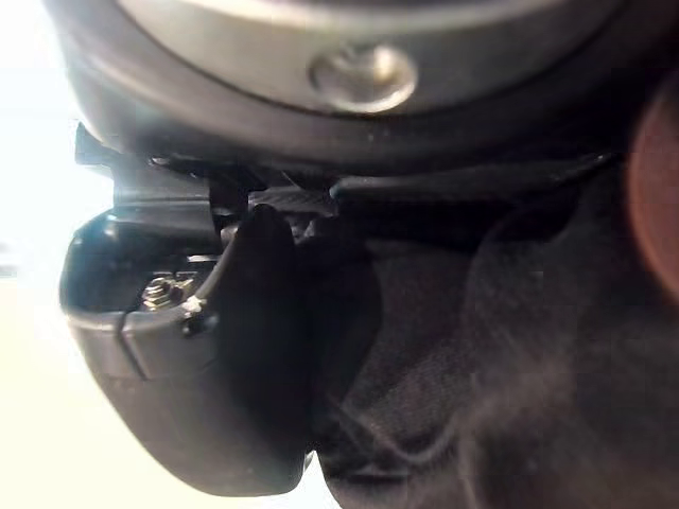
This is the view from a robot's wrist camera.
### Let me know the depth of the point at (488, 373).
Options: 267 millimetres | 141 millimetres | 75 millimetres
75 millimetres

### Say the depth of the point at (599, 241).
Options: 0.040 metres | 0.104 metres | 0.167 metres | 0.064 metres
0.064 metres

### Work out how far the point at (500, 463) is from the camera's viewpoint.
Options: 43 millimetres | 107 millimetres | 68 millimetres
68 millimetres

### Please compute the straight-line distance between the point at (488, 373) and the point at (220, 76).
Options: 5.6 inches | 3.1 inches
3.1 inches

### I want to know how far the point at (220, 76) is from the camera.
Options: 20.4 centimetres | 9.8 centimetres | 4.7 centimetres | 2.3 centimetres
4.7 centimetres

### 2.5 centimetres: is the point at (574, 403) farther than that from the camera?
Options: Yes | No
Yes

